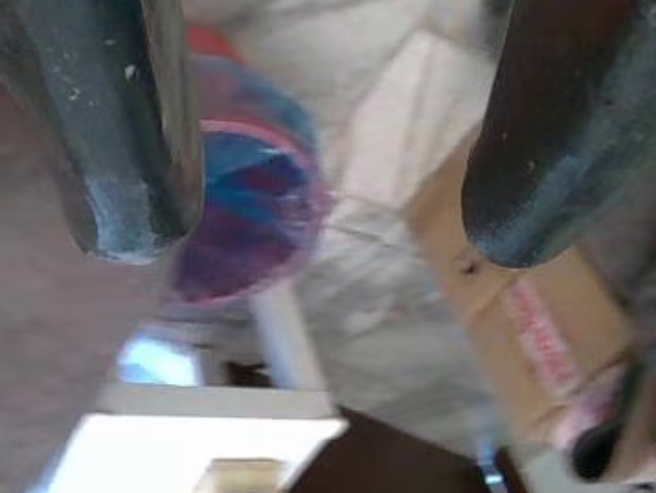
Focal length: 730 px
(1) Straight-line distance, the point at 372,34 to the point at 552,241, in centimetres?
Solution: ~90.2 centimetres
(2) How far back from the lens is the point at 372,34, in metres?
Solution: About 0.951 metres.
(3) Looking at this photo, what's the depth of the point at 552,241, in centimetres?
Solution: 9.2 centimetres or so.
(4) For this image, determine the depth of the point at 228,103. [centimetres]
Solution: The camera is 68.6 centimetres from the point at 228,103.
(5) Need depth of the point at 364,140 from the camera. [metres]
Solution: I'd estimate 1.080 metres.
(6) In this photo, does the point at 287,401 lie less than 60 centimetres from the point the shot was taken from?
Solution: no
